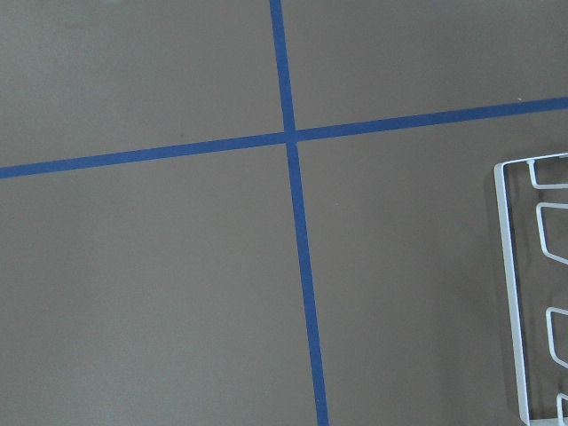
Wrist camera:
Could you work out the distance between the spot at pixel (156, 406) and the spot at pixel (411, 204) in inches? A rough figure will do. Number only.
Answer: 12
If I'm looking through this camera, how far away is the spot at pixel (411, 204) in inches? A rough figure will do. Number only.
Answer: 14
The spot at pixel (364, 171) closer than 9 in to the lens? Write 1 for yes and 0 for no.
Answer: 0
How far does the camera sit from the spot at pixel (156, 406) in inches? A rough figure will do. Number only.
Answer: 15
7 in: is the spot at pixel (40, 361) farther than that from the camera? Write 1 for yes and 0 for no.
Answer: 1
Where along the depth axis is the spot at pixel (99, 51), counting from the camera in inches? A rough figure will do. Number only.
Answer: 15
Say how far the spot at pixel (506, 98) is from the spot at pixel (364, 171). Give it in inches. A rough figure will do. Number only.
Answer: 5
